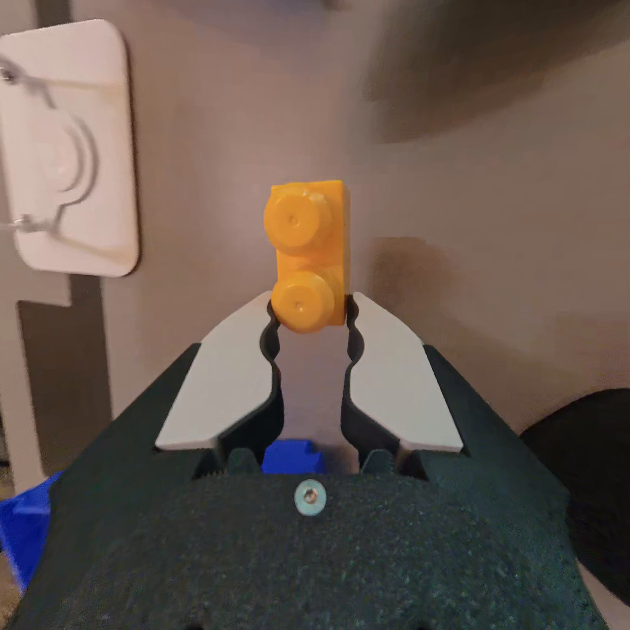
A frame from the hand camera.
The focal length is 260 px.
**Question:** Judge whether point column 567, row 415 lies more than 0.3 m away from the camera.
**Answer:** no

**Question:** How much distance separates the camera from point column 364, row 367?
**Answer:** about 0.083 m

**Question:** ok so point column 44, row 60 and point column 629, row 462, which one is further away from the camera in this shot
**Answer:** point column 44, row 60

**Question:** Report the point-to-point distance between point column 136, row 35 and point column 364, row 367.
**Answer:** about 0.350 m

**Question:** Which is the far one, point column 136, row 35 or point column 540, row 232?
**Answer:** point column 136, row 35

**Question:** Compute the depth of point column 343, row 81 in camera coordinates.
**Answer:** about 0.204 m

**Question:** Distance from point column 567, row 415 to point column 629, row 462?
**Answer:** about 0.045 m

